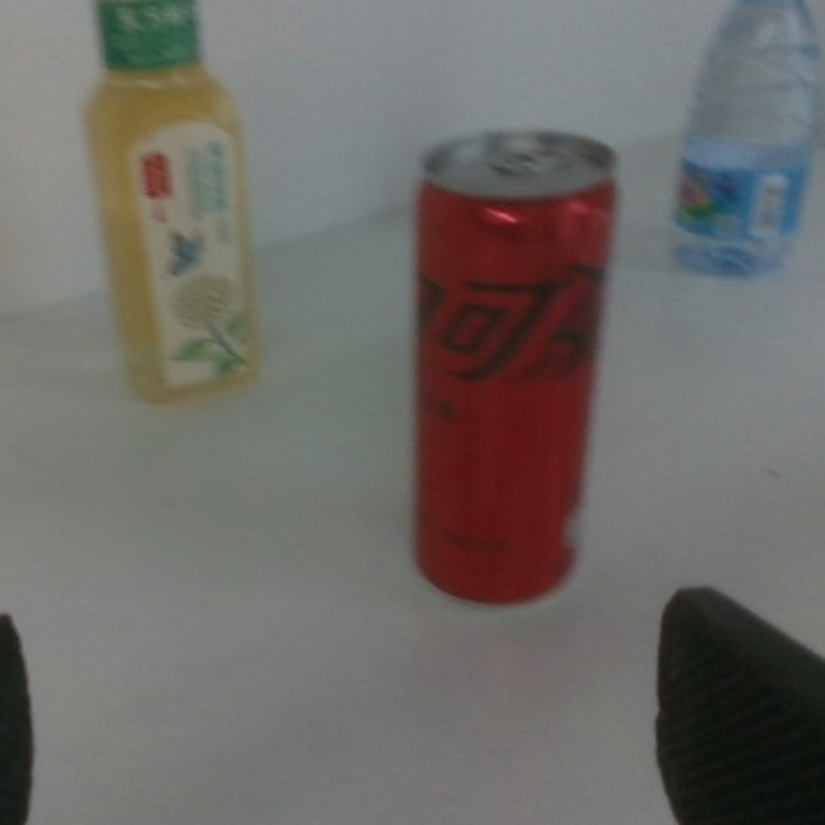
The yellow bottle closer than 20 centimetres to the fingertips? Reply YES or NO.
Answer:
NO.
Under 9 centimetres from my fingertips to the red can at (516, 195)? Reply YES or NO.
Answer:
NO.
